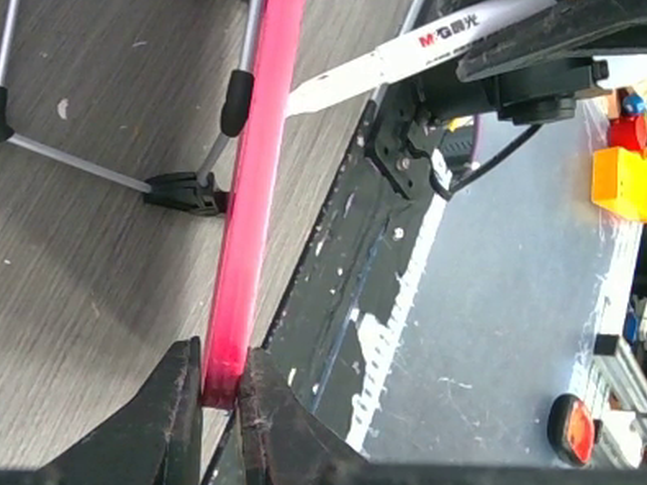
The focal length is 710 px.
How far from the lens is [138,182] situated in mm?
378

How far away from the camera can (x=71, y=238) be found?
0.345m

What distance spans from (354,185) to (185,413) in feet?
1.450

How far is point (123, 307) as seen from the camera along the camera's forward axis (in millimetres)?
368

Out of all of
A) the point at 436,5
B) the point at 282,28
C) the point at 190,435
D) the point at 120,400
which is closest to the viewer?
the point at 190,435

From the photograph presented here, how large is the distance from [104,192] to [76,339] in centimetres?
7.8

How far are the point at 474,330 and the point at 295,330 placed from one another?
0.250 meters

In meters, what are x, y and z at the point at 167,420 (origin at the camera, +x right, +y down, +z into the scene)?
(-0.021, 0.024, 0.095)

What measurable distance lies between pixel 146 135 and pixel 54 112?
5.7 centimetres

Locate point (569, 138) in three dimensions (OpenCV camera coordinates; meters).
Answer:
(0.283, -0.120, 0.877)

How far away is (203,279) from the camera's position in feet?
1.362

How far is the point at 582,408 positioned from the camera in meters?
0.809

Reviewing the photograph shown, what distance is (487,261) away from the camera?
0.697 metres

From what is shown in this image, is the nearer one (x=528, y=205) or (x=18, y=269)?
(x=18, y=269)

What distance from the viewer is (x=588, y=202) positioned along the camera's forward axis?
92.3 centimetres

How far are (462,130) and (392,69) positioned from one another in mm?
502

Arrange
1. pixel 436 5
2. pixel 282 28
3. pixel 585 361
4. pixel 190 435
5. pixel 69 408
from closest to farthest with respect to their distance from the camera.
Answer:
1. pixel 190 435
2. pixel 282 28
3. pixel 69 408
4. pixel 436 5
5. pixel 585 361

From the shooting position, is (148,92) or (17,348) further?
(148,92)

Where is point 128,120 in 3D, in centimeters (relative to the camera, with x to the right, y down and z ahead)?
(-10.6, -6.6, 37.7)

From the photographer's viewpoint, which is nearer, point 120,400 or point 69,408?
point 69,408

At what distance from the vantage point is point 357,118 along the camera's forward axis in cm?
54.8

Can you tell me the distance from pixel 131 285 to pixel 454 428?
1.206 ft

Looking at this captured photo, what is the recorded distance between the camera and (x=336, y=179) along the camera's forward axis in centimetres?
52.4
